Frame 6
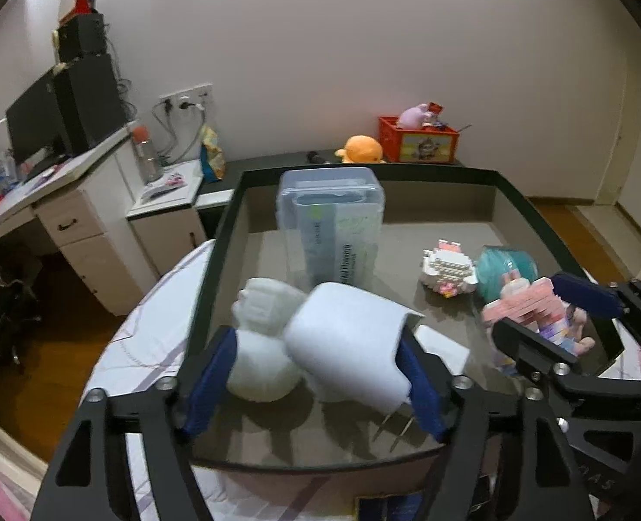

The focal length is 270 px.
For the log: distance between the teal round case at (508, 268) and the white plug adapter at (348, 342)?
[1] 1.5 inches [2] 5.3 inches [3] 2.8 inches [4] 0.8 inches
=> 2
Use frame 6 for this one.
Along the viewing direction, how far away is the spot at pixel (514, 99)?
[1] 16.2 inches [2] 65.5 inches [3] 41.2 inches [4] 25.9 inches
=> 3
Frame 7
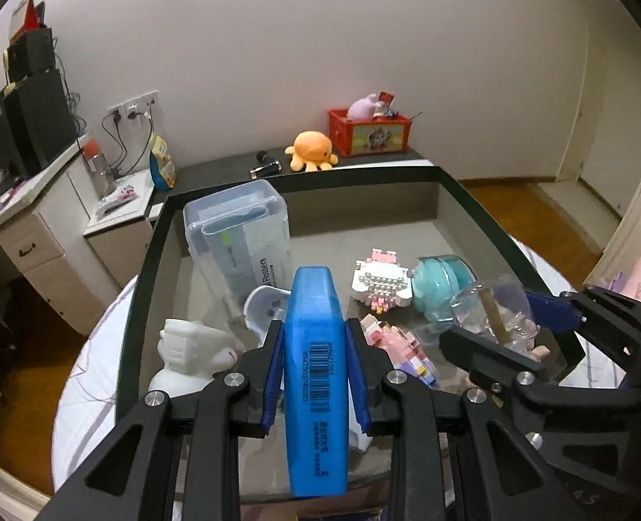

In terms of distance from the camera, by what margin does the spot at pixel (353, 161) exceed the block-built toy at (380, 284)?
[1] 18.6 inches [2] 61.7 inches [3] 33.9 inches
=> 3
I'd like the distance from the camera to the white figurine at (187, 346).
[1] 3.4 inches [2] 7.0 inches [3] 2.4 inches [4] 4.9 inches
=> 4
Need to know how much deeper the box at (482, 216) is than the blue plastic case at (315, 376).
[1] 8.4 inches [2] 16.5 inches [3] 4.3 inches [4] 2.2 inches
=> 3
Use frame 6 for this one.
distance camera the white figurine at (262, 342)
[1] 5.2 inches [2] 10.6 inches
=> 1
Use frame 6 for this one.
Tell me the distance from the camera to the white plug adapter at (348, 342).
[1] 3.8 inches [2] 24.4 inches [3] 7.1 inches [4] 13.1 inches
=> 1
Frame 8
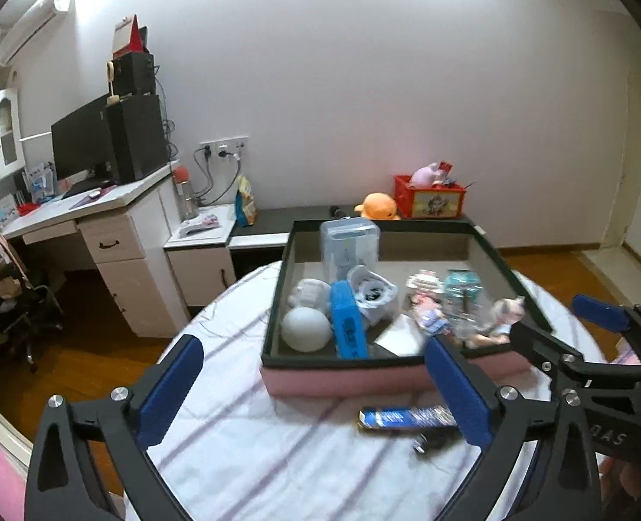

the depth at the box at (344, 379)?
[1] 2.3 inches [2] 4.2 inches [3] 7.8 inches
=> 3
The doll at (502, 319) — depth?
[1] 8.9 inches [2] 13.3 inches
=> 1
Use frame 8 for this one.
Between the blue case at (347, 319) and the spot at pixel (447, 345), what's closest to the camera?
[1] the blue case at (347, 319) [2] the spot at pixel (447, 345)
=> 2
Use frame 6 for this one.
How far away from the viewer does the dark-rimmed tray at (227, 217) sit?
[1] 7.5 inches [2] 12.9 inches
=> 1
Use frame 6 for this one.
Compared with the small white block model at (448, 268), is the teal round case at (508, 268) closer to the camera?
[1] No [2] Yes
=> 2
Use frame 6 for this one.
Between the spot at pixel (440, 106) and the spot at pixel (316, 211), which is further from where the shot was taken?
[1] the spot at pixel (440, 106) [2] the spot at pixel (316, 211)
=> 1
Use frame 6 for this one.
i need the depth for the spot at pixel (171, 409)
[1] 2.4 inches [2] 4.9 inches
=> 1
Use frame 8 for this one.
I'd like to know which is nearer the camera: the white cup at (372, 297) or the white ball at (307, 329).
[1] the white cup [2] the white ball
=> 2
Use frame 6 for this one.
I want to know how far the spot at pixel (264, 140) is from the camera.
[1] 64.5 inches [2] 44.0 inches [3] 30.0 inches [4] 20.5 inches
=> 2
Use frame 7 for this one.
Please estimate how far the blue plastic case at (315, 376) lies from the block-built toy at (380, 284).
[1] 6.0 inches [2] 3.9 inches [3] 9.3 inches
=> 2
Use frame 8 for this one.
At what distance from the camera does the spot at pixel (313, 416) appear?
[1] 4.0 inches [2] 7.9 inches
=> 2
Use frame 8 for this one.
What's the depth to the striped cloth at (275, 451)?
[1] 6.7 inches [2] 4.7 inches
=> 1
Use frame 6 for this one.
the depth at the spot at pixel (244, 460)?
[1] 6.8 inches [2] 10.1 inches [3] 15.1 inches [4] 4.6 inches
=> 4
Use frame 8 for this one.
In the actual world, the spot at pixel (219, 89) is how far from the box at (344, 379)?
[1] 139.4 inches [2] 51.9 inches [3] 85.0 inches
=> 2
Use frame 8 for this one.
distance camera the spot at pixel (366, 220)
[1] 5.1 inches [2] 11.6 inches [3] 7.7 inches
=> 2
